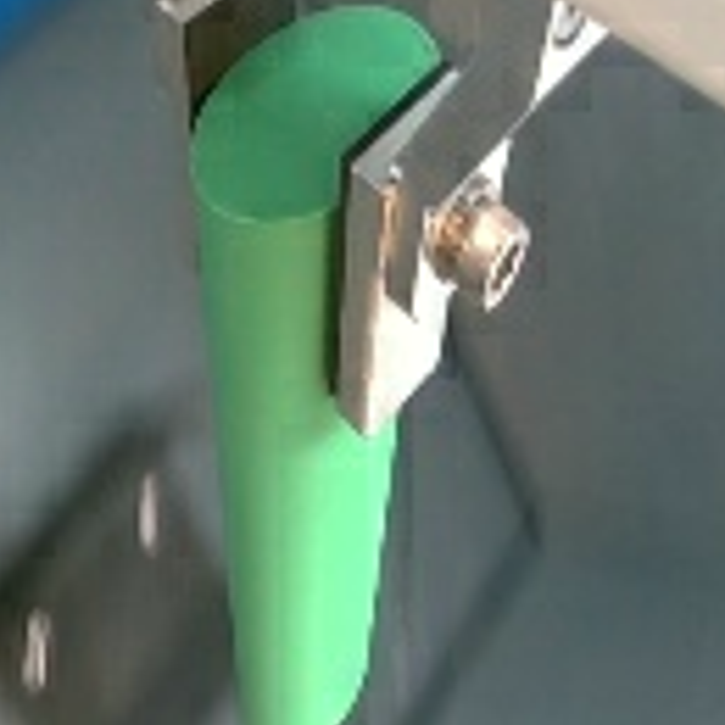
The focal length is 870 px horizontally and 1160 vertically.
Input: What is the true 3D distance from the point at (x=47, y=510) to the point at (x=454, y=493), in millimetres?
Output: 272
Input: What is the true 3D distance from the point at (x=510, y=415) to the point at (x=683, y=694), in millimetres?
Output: 171
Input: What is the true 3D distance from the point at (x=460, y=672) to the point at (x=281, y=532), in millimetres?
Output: 416
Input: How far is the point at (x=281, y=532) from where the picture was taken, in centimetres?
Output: 17.1
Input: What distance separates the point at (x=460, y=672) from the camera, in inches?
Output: 22.0
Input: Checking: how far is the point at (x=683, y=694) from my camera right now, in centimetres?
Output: 56.2
